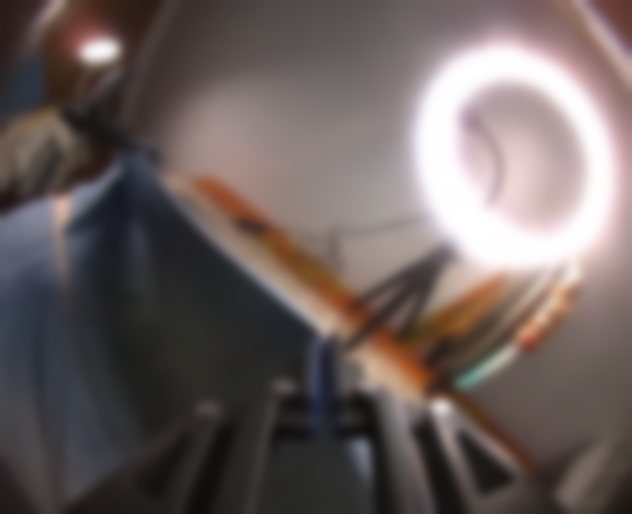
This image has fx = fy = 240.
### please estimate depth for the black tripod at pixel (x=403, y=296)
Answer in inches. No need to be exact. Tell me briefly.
Roughly 12 inches.

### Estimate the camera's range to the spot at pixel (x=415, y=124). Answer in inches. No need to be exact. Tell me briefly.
Depth: 12 inches.

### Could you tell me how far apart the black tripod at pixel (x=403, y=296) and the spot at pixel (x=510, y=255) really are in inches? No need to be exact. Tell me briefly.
Just about 7 inches.

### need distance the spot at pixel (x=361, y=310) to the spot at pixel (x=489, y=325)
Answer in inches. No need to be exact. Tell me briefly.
I'd say 9 inches.

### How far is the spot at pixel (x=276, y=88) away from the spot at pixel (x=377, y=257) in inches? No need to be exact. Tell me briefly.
15 inches

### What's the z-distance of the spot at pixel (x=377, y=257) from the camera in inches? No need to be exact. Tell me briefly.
Around 15 inches.

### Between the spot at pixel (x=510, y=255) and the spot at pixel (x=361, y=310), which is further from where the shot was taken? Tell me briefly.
The farther one is the spot at pixel (x=361, y=310).

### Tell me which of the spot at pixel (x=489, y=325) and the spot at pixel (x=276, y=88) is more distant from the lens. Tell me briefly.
The more distant is the spot at pixel (x=276, y=88).

